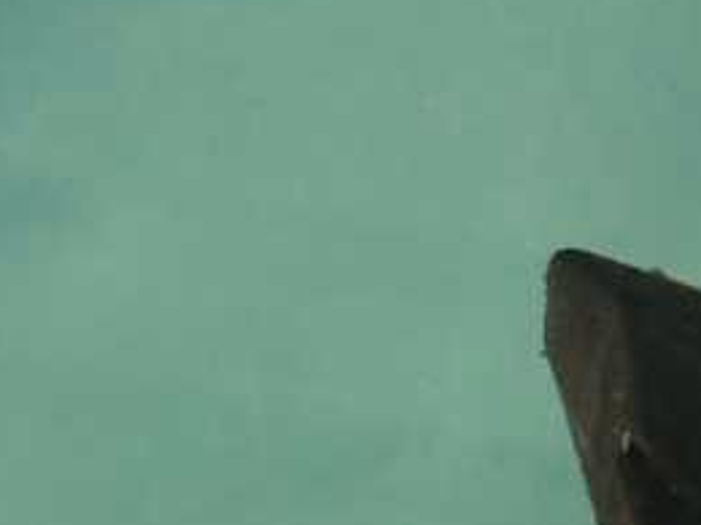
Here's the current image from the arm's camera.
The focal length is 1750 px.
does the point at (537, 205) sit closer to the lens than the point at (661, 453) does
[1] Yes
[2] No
2
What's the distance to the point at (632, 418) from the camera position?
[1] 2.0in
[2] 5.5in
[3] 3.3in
2
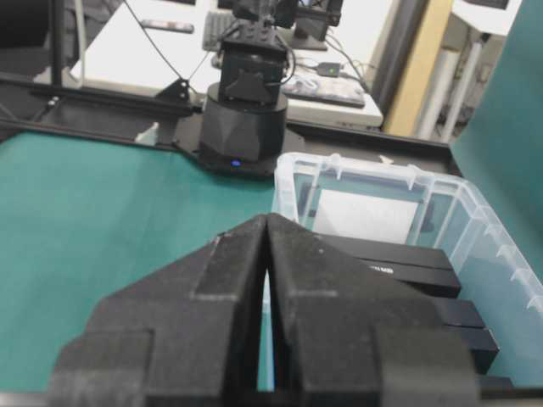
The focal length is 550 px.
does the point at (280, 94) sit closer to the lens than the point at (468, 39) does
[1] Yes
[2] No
1
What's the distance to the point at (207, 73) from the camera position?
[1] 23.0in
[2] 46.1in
2
